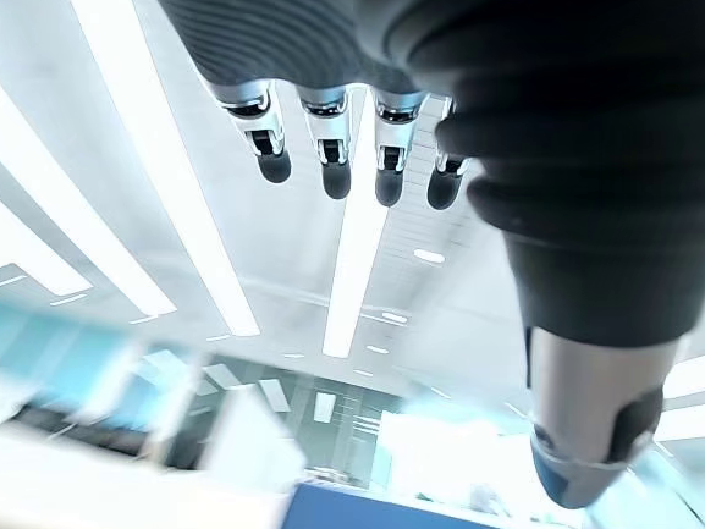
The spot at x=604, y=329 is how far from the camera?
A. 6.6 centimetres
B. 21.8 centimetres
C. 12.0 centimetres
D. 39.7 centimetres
A
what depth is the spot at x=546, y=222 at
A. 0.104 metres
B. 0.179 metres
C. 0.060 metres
C
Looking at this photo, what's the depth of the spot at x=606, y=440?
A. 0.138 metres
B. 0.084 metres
B
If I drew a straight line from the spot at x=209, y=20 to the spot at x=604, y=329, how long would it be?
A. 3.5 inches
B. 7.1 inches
A
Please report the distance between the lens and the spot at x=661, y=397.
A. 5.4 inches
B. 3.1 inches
B
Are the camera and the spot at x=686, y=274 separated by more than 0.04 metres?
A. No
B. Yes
B
